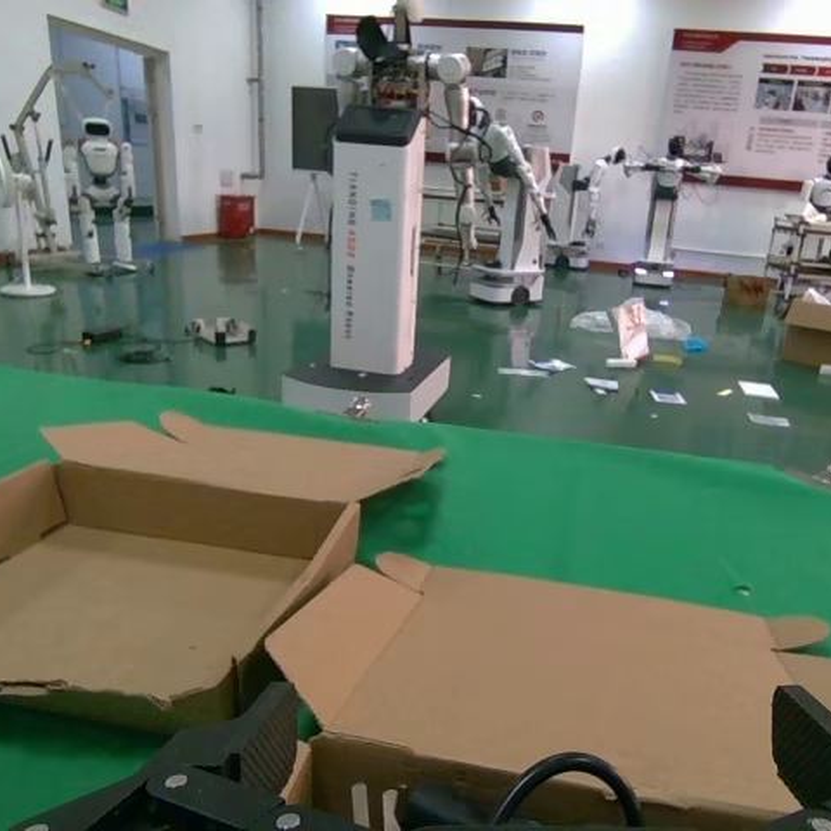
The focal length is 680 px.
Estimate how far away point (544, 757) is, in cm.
29.3
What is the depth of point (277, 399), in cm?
322.4
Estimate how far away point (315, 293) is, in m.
5.539
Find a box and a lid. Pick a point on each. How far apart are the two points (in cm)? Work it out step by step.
Box: at (111, 584), depth ≈ 46.0 cm
Lid: at (243, 459), depth ≈ 62.3 cm
Offset across the image ≈ 8.3 cm
Depth offset = 62.3 − 46.0 = 16.3 cm
Straight-line distance = √(offset across the image² + depth offset²) = √(8.3² + 16.3²) = 18.3 cm
